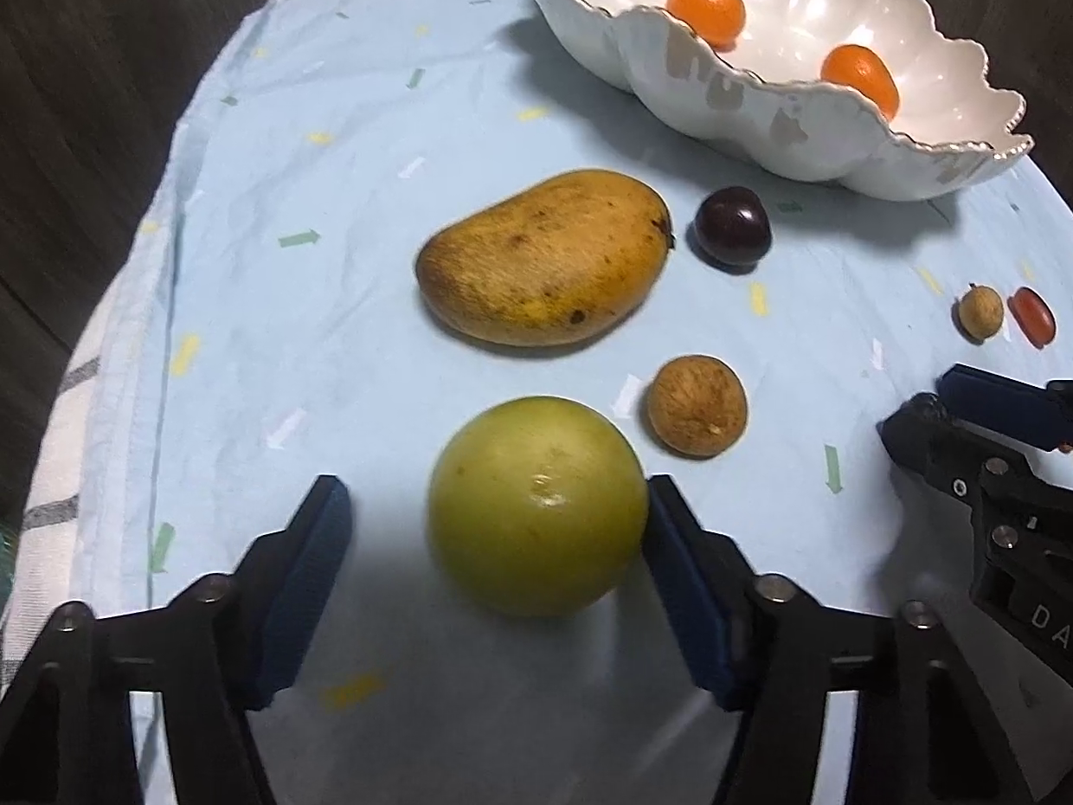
**How broad is the mango at (553, 264)?**
~4.5 centimeters.

**The light blue cloth at (443, 741) — depth?**
~9.7 centimeters.

**how wide the round green fruit at (539, 491) is?**
~4.3 centimeters.

**How long is it, the mango at (553, 264)?**
~7.2 centimeters.

